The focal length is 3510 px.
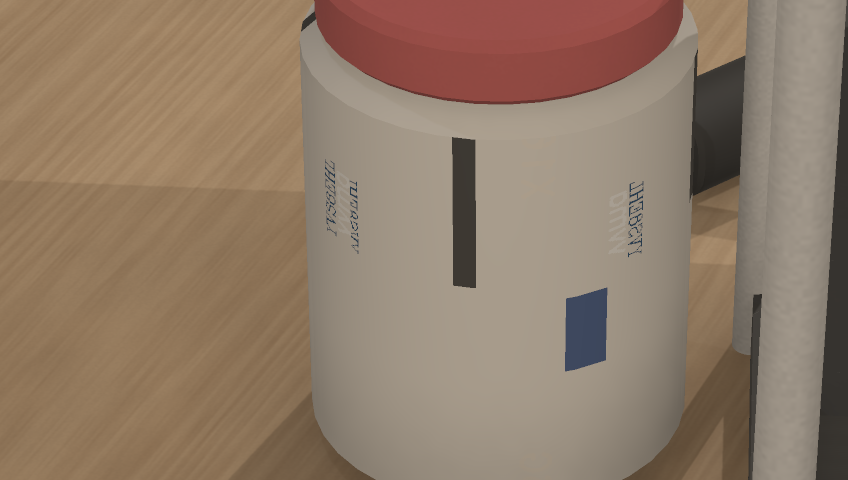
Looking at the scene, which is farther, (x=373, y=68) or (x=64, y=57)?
(x=64, y=57)

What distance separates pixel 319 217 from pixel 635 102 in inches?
2.98

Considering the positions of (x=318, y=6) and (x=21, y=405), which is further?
(x=21, y=405)

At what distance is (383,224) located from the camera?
72.3 cm

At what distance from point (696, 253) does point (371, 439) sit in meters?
0.124

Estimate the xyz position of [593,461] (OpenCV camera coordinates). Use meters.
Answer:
(0.036, 0.048, 0.753)

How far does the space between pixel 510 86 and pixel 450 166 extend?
0.021 meters

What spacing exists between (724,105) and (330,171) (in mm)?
158

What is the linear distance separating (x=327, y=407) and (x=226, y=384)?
4.2 cm

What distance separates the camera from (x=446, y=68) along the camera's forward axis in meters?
0.698

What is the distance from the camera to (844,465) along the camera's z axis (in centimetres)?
47.5

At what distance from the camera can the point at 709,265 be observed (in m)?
0.841

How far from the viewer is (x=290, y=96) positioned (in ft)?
2.978

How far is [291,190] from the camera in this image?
87.0 centimetres

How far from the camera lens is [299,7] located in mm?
946

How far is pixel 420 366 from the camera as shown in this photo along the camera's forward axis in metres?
0.737

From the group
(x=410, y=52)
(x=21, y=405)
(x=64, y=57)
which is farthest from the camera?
(x=64, y=57)

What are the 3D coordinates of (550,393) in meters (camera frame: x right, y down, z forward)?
(0.027, 0.032, 0.738)

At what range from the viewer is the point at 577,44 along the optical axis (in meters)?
0.697

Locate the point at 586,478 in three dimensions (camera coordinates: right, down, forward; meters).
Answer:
(0.035, 0.051, 0.754)

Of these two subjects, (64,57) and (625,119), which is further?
(64,57)

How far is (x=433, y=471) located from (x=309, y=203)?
6.3 cm

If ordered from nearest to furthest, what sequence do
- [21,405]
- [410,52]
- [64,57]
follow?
[410,52]
[21,405]
[64,57]
